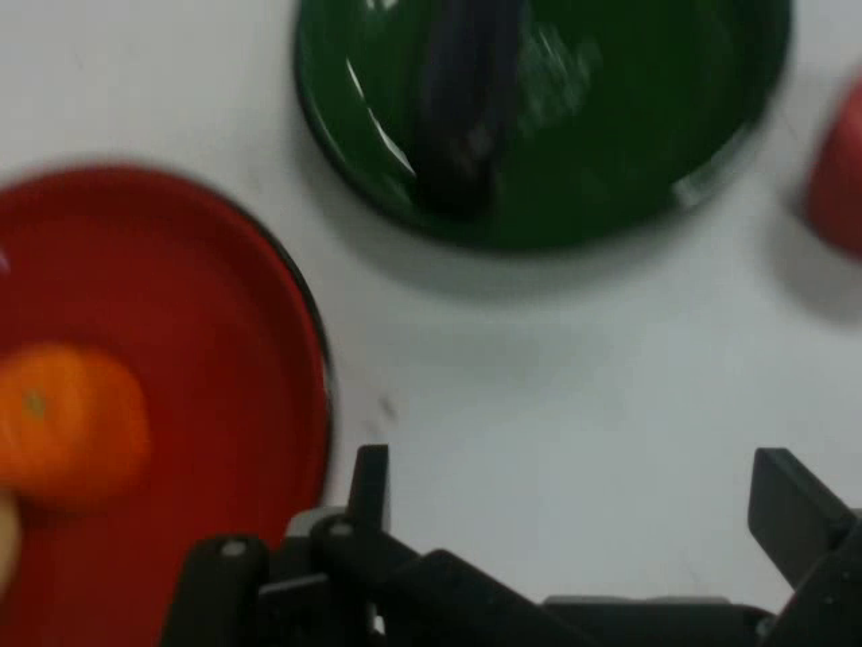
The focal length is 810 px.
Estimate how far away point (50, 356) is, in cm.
33.4
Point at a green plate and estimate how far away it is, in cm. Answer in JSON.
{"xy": [644, 95], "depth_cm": 37.7}
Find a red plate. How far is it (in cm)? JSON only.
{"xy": [136, 263], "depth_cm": 38.6}
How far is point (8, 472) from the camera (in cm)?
32.1
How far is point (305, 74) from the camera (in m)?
0.365
